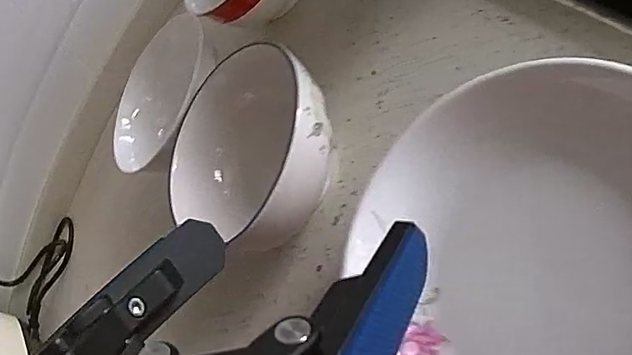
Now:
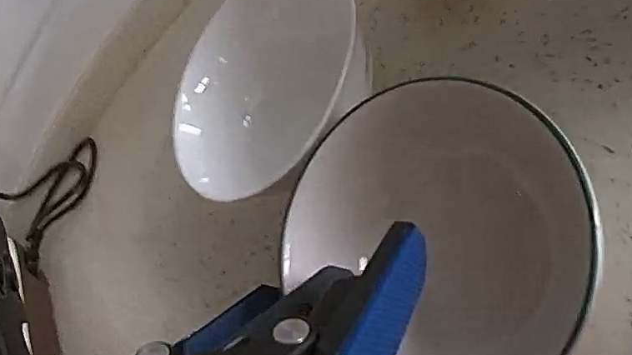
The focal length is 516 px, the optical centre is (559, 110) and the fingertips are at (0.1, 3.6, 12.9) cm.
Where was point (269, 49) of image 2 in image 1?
[170, 82]
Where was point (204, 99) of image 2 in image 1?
[136, 121]
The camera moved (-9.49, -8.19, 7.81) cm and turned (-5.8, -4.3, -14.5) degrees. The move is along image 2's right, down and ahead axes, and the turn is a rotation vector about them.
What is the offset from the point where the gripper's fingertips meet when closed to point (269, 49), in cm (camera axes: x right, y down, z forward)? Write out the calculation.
Match in image 1: (170, 82)
Lens distortion: too large to triangulate
Depth ≈ 21.4 cm
Right of the camera ≈ -13.7 cm
Down from the camera ≈ -2.9 cm
From the fingertips = (right, down, depth) - fingertips = (-13.7, -2.9, 21.4) - (0.1, 3.6, 12.9) = (-13.8, -6.5, 8.5) cm
If I closed now, would that point be between the fingertips? no
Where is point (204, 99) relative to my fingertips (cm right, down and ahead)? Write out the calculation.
Match in image 1: (136, 121)
Lens distortion: too large to triangulate
Depth ≈ 19.9 cm
Right of the camera ≈ -16.6 cm
Down from the camera ≈ -0.5 cm
From the fingertips = (right, down, depth) - fingertips = (-16.6, -0.5, 19.9) - (0.1, 3.6, 12.9) = (-16.7, -4.1, 7.0) cm
If I closed now, would that point be between the fingertips? no
